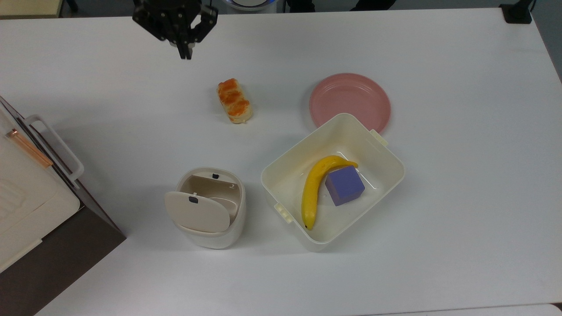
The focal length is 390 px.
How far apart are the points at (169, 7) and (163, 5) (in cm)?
0.8
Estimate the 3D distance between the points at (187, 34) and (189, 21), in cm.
2.2
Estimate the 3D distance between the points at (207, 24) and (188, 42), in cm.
5.4
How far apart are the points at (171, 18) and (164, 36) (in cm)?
4.3
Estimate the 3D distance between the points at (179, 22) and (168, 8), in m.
0.05
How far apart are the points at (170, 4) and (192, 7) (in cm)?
4.2
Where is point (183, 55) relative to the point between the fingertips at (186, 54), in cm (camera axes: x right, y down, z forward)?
-0.3, 0.5, -1.2
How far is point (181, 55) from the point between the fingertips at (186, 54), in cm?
1.4
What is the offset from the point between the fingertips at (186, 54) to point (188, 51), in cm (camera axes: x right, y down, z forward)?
0.9, 0.1, -2.4
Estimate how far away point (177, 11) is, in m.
0.57
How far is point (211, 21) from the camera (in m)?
0.58
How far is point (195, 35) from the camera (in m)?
0.61
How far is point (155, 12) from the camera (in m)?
0.58
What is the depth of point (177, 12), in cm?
57.1
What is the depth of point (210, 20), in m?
0.58
